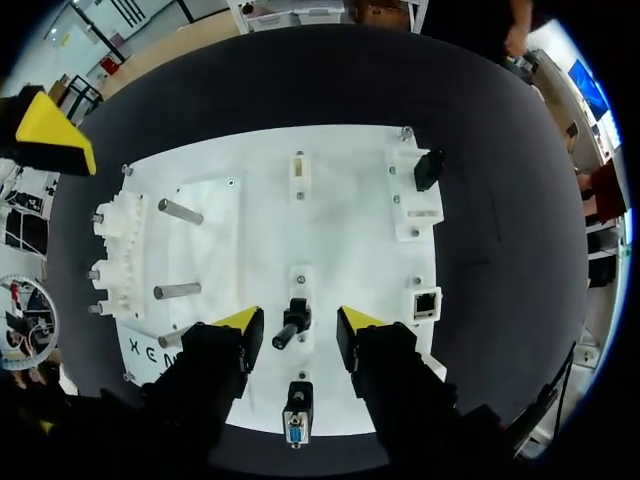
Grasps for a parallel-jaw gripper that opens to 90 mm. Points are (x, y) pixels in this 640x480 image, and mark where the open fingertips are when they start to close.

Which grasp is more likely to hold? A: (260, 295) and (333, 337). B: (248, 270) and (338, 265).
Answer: A

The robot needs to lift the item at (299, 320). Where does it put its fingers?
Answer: [[265, 314], [327, 316]]

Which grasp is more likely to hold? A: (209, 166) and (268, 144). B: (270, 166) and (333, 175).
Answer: B

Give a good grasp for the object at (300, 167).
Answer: [[276, 172], [325, 171]]

